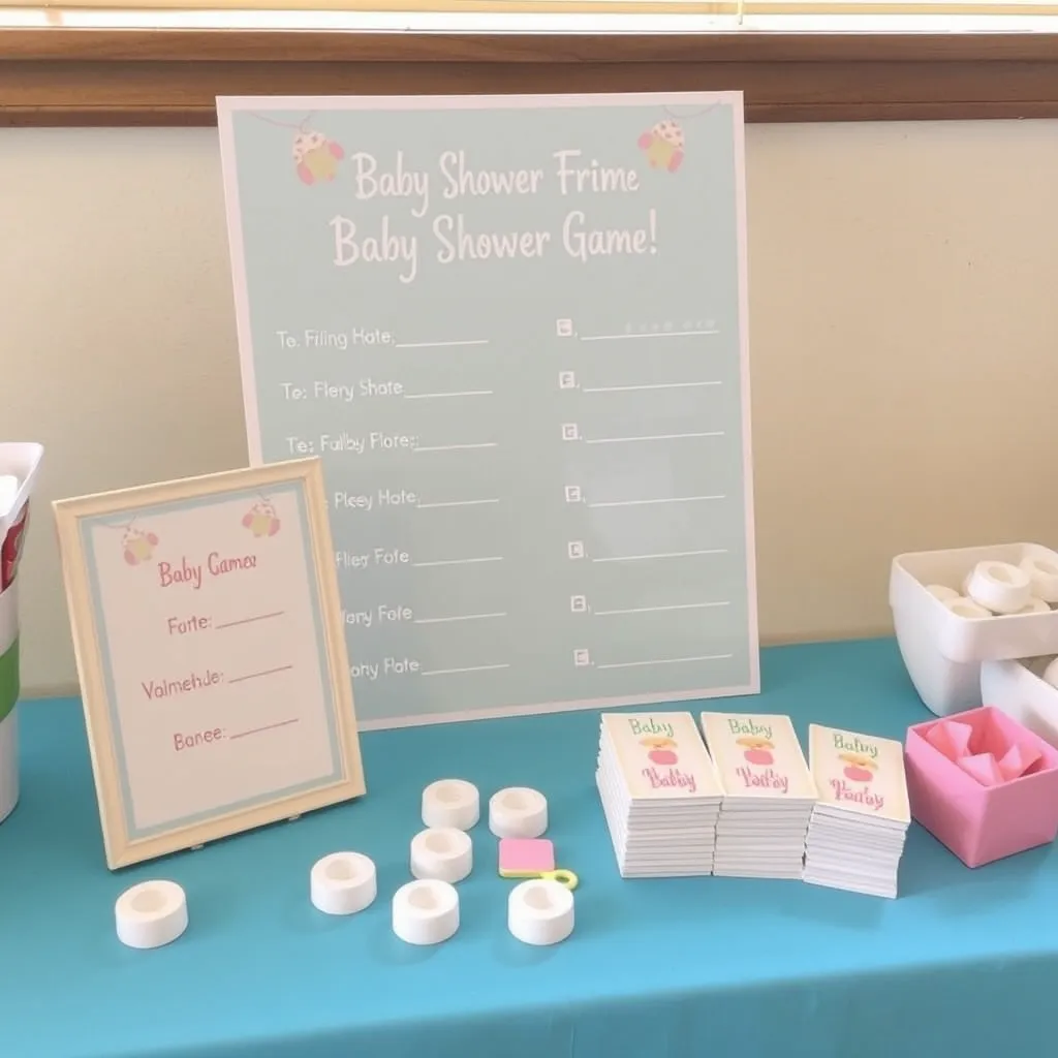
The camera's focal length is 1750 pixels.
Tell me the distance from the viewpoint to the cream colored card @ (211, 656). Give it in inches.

Close to 46.8 in.

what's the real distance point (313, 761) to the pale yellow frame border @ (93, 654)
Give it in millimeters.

Just about 174 mm.

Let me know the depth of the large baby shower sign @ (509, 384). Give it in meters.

1.310 m.

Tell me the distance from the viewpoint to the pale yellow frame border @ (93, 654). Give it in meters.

1.150 m from the camera.

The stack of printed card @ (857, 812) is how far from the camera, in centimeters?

114.1 cm from the camera.

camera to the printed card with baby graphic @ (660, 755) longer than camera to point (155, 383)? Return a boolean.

false

